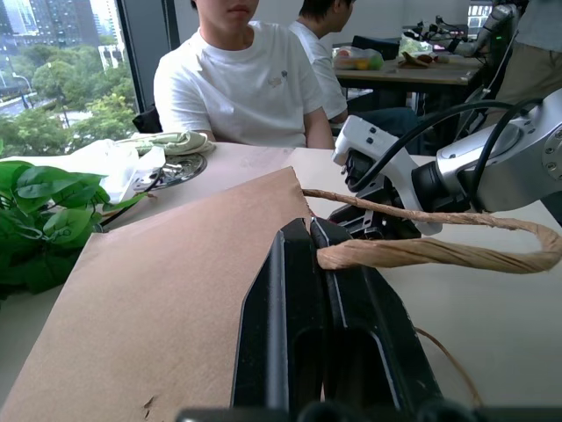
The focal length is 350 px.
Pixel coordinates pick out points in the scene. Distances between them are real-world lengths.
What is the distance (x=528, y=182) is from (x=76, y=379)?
285mm

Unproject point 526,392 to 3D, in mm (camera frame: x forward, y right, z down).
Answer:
(232, 164, 119)

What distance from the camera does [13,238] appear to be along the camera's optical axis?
344 millimetres

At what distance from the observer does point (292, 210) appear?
0.456ft

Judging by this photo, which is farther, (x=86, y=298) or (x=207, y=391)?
(x=86, y=298)

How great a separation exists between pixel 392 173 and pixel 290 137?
658 mm

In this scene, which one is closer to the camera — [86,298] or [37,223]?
[86,298]

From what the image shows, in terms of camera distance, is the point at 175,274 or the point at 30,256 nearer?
the point at 175,274

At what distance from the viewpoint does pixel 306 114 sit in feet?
3.047

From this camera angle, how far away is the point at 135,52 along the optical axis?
909 millimetres

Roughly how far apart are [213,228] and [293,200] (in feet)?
0.123

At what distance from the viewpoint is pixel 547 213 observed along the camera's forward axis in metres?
0.430

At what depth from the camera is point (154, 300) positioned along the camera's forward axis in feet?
0.436

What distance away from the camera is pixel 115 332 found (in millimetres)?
128

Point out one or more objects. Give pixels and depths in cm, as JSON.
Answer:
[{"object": "seated person", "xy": [238, 78], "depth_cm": 85.9}]

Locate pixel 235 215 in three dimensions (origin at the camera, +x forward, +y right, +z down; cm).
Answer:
(15.4, -2.0, 0.0)

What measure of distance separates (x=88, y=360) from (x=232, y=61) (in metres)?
0.844

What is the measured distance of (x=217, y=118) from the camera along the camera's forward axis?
83.9cm
